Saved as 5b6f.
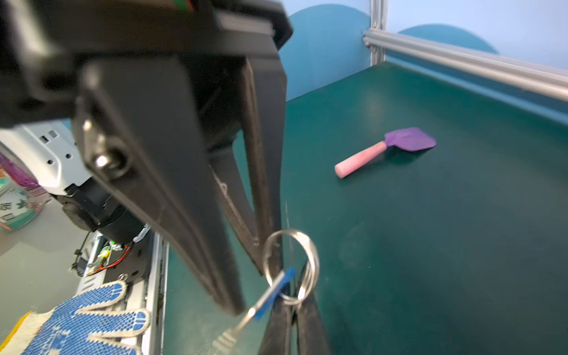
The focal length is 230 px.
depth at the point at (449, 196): 34.4 centimeters
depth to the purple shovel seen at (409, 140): 42.3 centimeters
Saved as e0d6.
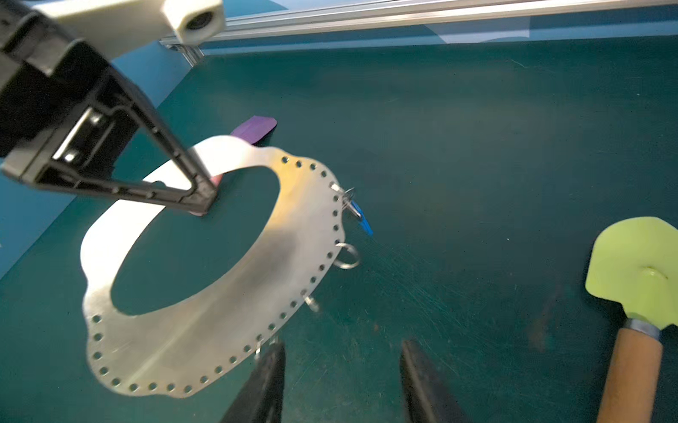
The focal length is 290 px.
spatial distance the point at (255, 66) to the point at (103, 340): 59.0 centimeters
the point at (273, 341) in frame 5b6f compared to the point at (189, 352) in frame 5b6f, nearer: the point at (273, 341) in frame 5b6f
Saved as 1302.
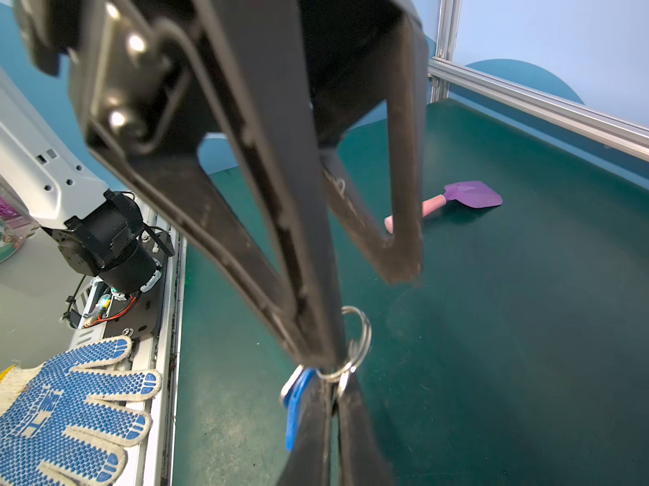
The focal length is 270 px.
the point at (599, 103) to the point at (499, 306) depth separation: 10.4 centimeters
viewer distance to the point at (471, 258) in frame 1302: 37.7 centimeters
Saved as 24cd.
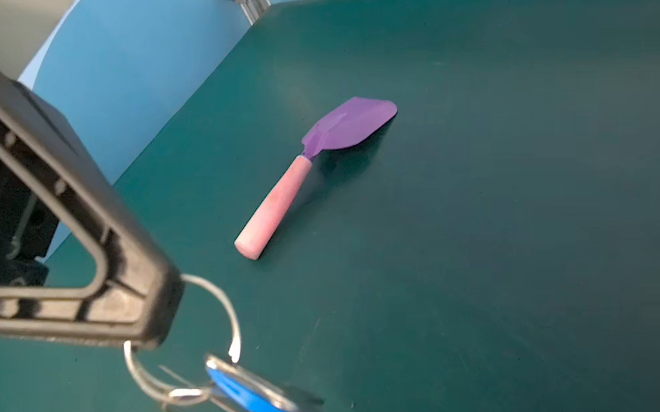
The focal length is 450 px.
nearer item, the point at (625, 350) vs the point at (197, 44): the point at (625, 350)
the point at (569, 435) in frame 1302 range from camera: 24.5 centimeters
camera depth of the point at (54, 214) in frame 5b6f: 54.5 centimeters
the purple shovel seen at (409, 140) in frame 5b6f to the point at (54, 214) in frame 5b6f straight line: 78.5 centimeters
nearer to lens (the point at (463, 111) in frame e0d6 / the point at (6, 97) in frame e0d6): the point at (6, 97) in frame e0d6
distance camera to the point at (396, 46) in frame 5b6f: 61.1 centimeters
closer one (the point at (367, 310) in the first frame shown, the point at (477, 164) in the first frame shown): the point at (367, 310) in the first frame shown
